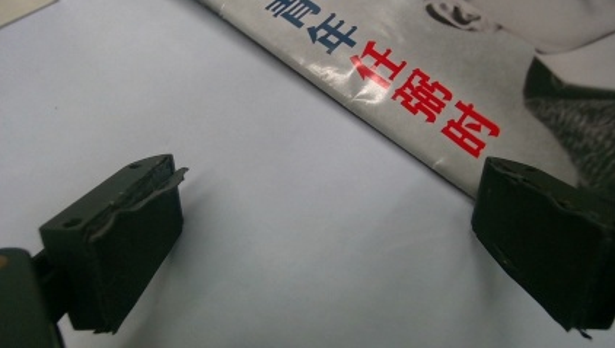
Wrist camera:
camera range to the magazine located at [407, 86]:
11.5 cm
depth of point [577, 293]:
6.0 cm
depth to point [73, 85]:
11.4 cm
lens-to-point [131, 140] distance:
10.7 cm
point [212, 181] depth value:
10.3 cm
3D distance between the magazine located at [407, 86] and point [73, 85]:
12.1 cm
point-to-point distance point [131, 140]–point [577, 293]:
12.6 cm
